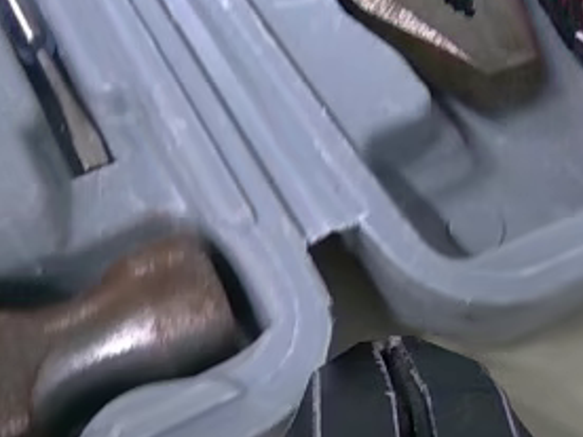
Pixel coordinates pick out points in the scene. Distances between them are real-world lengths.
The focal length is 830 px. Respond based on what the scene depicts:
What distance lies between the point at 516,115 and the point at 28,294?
2.90 inches

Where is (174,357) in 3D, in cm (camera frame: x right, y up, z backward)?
(-1.4, -1.7, -9.9)

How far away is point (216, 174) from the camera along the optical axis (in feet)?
0.36

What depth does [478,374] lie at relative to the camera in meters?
0.09

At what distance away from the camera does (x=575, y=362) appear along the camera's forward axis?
11.0cm

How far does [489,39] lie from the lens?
0.413 feet

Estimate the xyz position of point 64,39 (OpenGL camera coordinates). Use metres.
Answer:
(-0.034, 0.027, -0.131)

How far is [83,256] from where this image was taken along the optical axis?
0.369 feet

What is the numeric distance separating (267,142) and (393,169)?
0.060 feet

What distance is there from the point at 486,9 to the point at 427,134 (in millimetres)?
23

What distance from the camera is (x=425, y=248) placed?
0.10 m

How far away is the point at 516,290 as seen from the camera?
0.10 metres

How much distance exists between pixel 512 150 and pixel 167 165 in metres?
0.05

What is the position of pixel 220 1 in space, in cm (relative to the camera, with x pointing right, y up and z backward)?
(-1.1, 3.2, -13.0)

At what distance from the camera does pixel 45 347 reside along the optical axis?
0.321 feet

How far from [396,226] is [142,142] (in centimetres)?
4.0

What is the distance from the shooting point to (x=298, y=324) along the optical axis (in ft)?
0.32

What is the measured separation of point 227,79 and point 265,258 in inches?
1.25
